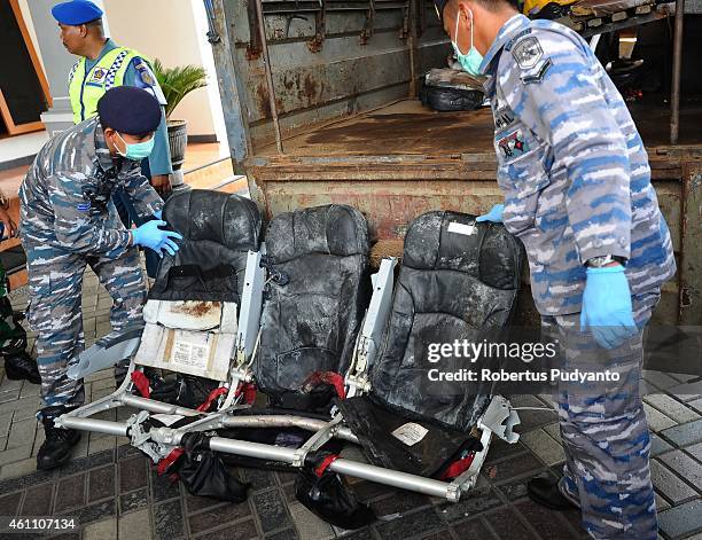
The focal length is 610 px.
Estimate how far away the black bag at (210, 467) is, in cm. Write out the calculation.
Endpoints: (186, 438), (242, 502)
True size ≈ 33.5 cm
Size in pixels = √((242 - 186)² + (502 - 438)²) = 85 px
Depth = focal length · true size / size in pixels = 610 · 33.5 / 85 = 240.4 cm
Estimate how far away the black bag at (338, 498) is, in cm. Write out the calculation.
Endpoints: (301, 468), (360, 527)
True size ≈ 30.6 cm
Size in pixels = √((360 - 301)² + (527 - 468)²) = 83 px
Depth = focal length · true size / size in pixels = 610 · 30.6 / 83 = 224.9 cm
